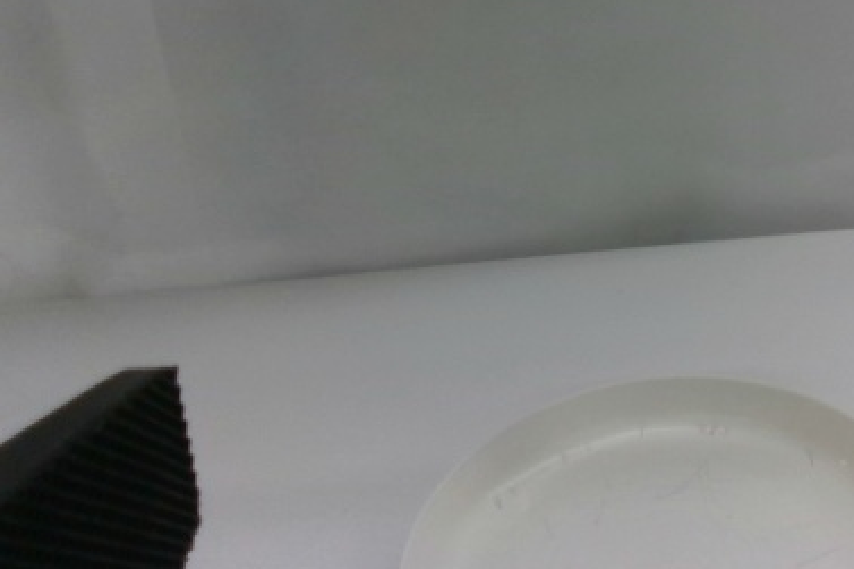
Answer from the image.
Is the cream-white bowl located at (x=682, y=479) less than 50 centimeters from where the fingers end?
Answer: yep
